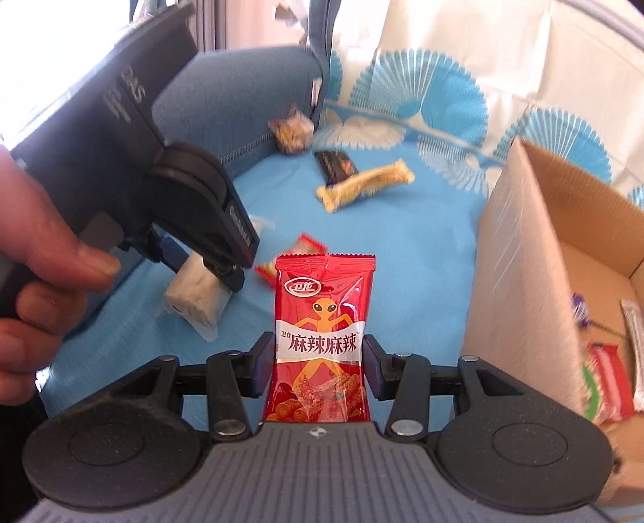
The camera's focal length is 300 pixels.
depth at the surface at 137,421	2.0 in
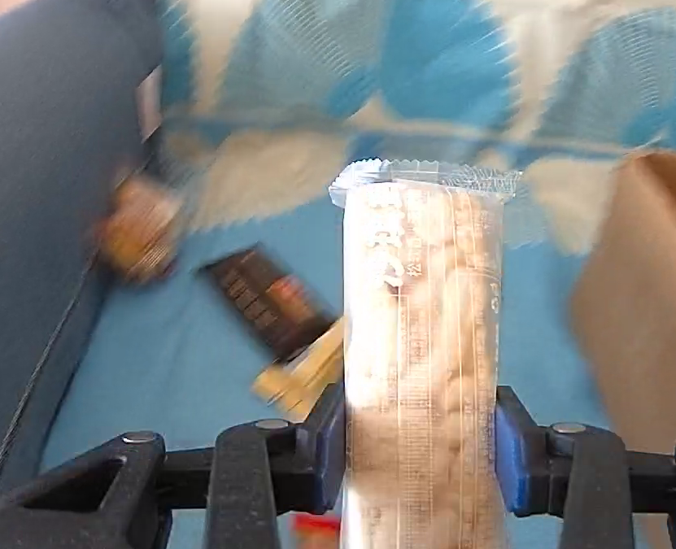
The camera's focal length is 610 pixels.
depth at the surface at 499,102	21.3 in
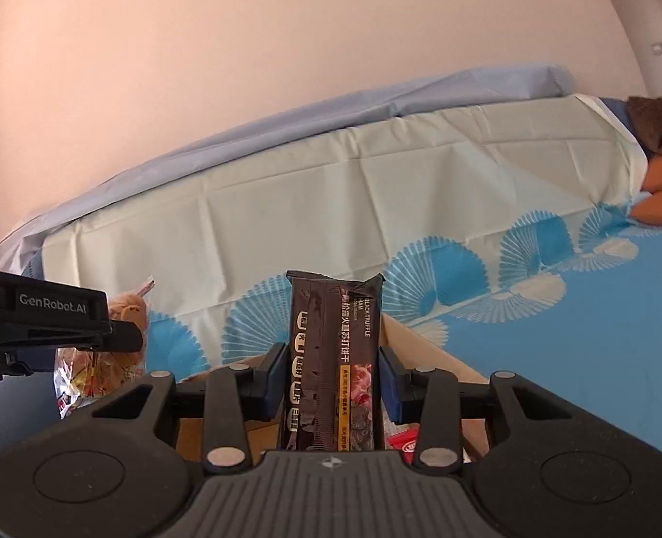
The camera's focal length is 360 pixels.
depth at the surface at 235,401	3.0 in
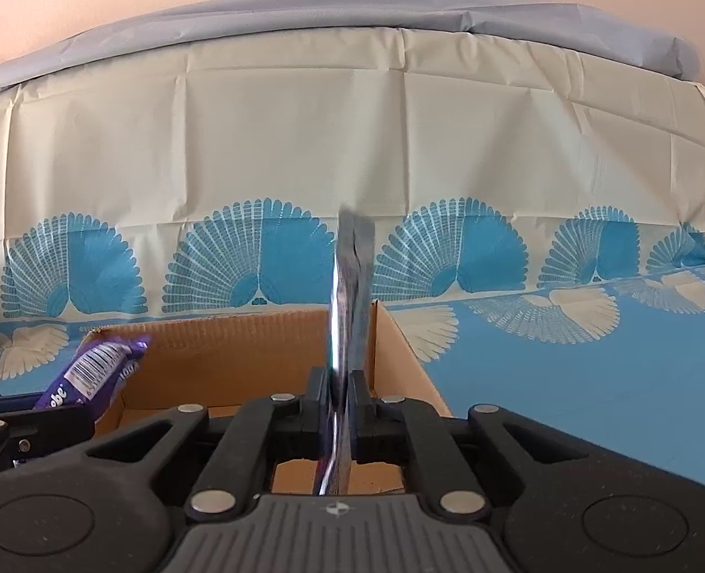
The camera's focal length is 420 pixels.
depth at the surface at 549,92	24.8 in
